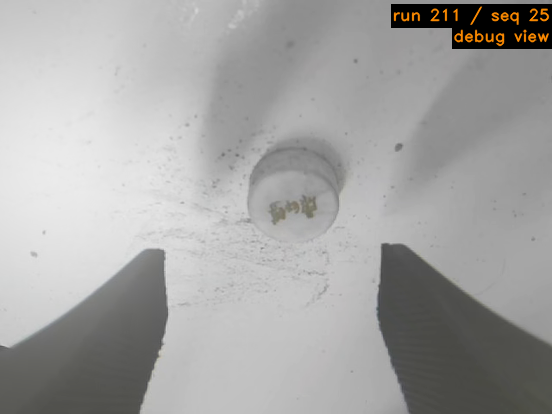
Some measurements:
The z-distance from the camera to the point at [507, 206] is 14 centimetres.
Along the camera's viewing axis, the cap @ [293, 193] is 13 centimetres out.
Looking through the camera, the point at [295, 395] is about 20 centimetres away.
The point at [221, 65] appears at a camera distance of 12 centimetres.
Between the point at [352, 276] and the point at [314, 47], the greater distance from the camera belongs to the point at [352, 276].
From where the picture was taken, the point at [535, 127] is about 12 centimetres away.
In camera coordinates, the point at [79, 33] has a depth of 12 centimetres.
